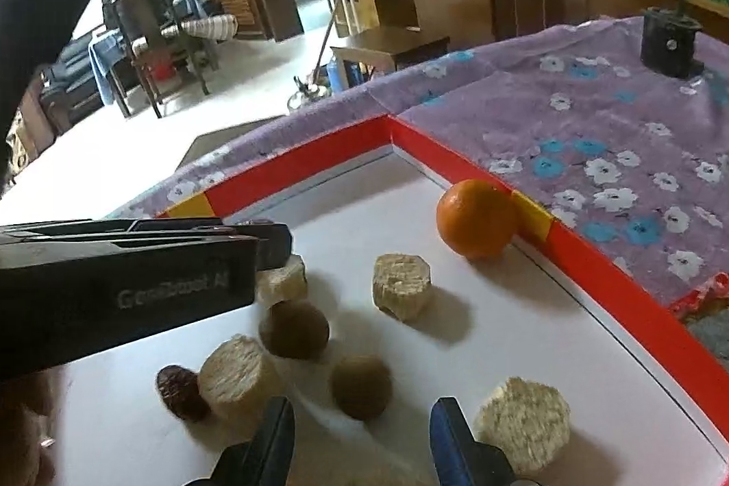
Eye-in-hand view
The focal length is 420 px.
- Keeping the brown ball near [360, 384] visible while masking the brown round fruit near [178, 386], from which side of the image should a card slide in: right or left?
- left
- Starting at the brown round fruit near [178, 386] and applying the offset to the brown ball twice, on which side of the brown ball do you land, right or left?
- right
- The red-rimmed white tray near [665, 430] would fall on which page of a book spread, right or left, if the image is printed mirrored?
- left
- Would tapping the red-rimmed white tray near [665, 430] from the left move it closer to the middle of the image?
- no
